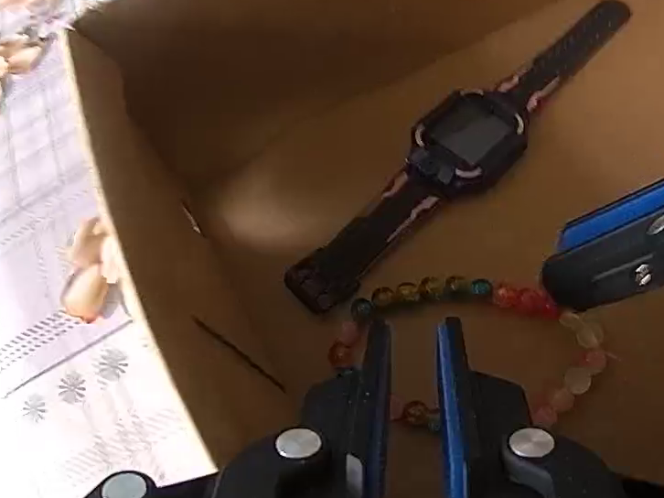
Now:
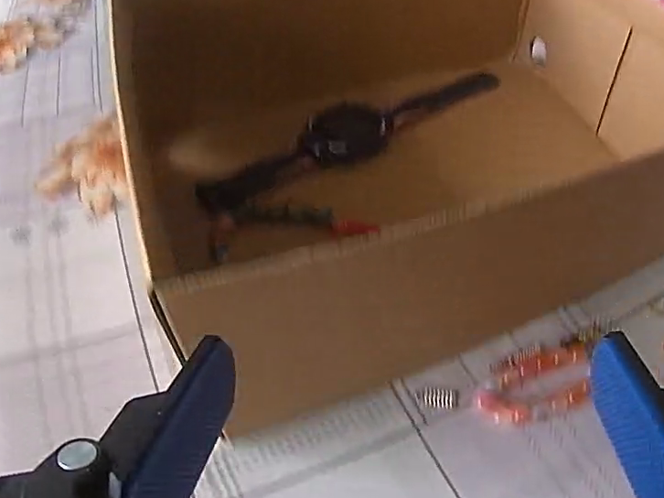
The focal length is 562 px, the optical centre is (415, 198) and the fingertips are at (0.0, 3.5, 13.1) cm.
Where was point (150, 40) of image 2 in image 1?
[157, 61]
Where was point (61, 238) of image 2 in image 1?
[123, 382]
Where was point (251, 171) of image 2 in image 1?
[352, 234]
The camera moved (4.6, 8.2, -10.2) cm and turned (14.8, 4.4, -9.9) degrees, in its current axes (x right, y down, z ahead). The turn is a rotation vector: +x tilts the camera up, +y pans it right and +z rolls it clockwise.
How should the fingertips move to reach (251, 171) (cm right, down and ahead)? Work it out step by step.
Same point in image 1: (352, 234)
Lens distortion: small
Corrected for the turn = (352, 234) rotated by (-14.8, -4.4, 9.9) degrees = (285, 370)
Shift in y = 370 - 171 = 199 px
Pixels from centre = 370 - 198 = 172 px
Depth = (focal length · move down - pixels from centre · move ahead) / shift = (562 · 8.2 - 172 · (-10.2)) / 199 = (4608.4 - (-1754.4)) / 199 = 6362.8 / 199 = 32.0 cm
Right of the camera ≈ -9.7 cm
Down from the camera ≈ -1.6 cm
From the fingertips = (right, down, depth) - fingertips = (-9.7, -1.6, 32.0) - (0.0, 3.5, 13.1) = (-9.7, -5.1, 18.9) cm
Between the fingers? no
